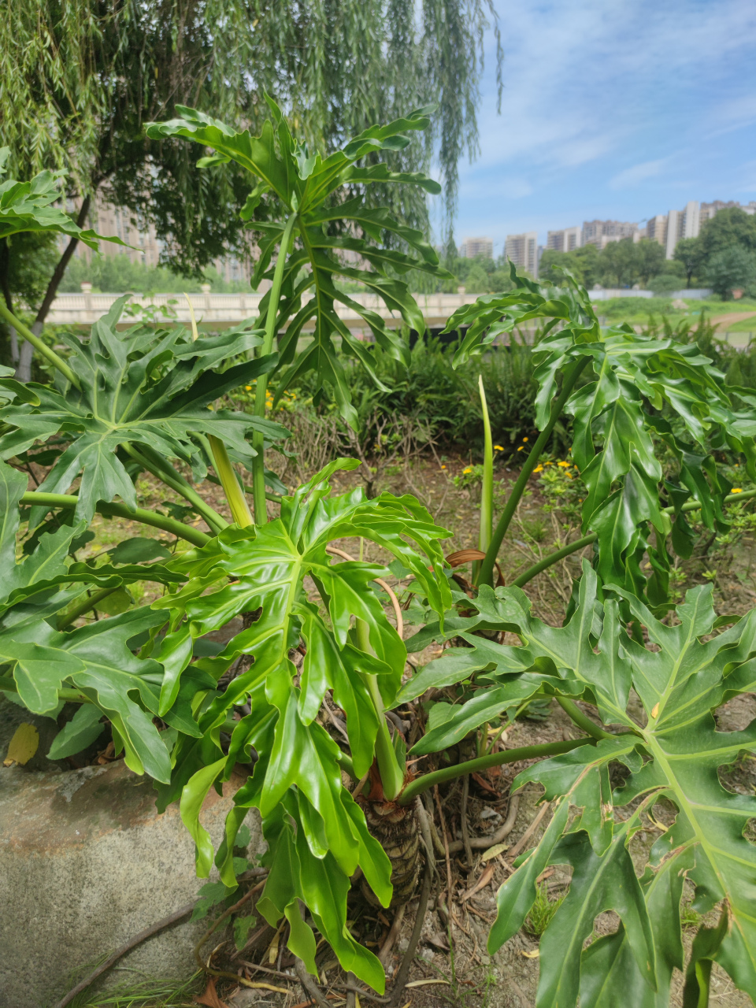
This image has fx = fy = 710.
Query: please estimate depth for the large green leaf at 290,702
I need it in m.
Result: about 1.02 m
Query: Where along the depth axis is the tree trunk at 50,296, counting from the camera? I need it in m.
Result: about 4.89 m
